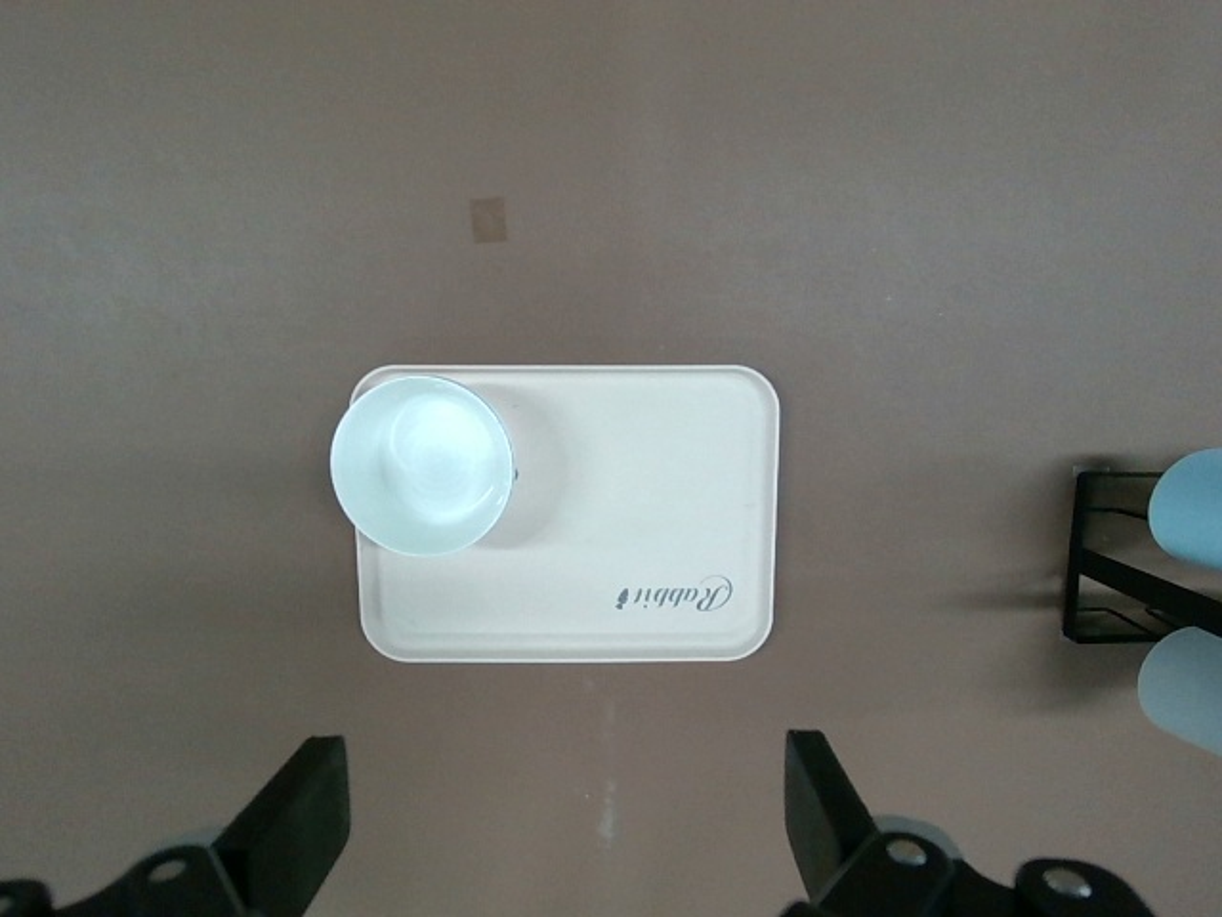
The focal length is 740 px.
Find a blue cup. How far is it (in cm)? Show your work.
Position in the image: (1194, 507)
Edge pixels: (1184, 457), (1184, 560)
Size in the image = 560 - 457 = 103 px
Physical size: about 6.6 cm
Distance = focal length * physical size / size in the image = 740 * 6.6 / 103 = 47.4 cm
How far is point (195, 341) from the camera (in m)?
0.528
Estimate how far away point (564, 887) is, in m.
0.596
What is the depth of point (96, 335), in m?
0.527
